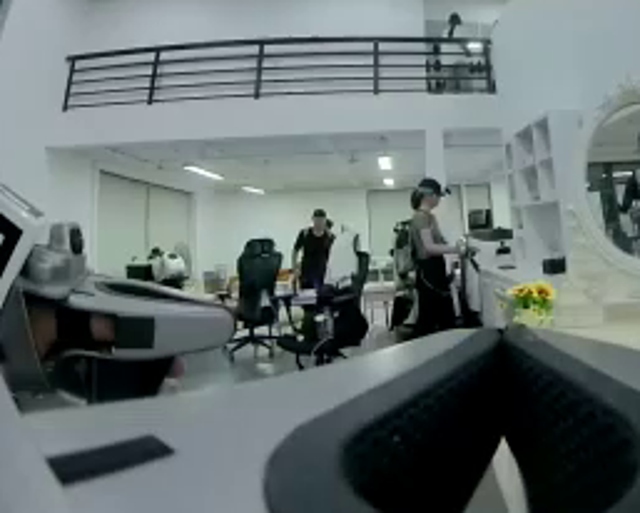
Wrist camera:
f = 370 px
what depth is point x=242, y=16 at roughly 482 centimetres
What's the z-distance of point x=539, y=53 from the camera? roughly 233 centimetres
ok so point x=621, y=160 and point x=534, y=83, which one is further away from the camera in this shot point x=534, y=83
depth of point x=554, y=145 roughly 205 centimetres
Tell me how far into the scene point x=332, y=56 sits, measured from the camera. roughly 453 centimetres
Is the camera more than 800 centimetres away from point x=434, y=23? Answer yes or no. no
